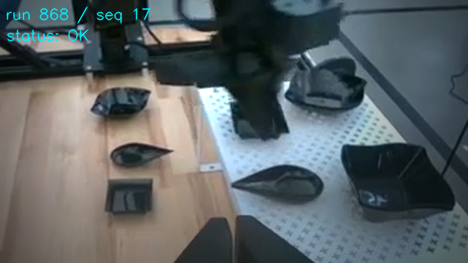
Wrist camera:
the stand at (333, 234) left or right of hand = right
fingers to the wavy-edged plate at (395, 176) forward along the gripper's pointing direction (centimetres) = 31.2
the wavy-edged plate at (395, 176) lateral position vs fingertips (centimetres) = right: 18.8
